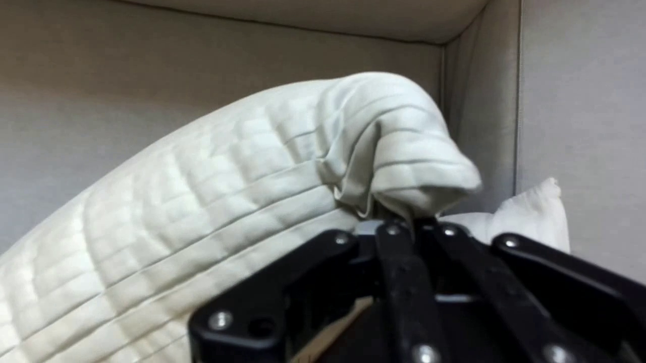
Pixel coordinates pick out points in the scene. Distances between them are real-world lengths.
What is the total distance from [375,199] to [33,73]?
0.445 metres

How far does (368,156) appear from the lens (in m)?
0.156

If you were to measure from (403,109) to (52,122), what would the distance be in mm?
415

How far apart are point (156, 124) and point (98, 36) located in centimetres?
12.4

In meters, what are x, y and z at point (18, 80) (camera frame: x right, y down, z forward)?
(-0.336, -0.112, 0.406)

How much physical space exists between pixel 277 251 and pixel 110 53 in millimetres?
383

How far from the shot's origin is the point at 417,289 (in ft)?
0.297

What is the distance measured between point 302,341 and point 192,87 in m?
0.382

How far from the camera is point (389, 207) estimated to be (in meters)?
0.145

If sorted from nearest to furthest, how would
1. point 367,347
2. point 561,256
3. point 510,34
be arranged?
point 367,347 → point 561,256 → point 510,34

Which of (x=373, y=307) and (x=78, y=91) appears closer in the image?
(x=373, y=307)

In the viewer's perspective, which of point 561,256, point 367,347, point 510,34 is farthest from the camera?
point 510,34

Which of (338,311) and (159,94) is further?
(159,94)

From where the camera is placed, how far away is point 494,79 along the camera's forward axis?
0.375 meters

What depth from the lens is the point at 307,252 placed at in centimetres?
11.3

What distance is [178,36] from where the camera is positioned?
43.0cm

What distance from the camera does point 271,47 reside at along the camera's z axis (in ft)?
1.434

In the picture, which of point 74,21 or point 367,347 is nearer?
point 367,347

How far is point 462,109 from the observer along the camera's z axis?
419mm

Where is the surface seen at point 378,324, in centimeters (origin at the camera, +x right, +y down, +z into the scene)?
(1.2, 3.3, 8.6)

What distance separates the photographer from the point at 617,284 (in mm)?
100

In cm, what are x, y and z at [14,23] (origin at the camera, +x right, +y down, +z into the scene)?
(-35.1, -18.0, 41.8)

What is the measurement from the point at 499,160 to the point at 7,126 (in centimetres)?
51.2
